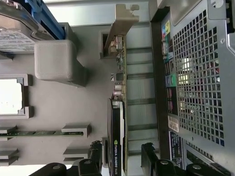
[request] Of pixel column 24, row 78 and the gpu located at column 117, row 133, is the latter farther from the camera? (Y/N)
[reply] N
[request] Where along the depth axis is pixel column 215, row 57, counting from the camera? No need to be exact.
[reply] 14 centimetres
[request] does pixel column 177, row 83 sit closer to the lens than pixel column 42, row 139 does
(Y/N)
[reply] Y
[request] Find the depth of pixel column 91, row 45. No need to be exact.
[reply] 27 centimetres
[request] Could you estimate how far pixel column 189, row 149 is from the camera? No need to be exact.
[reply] 23 centimetres
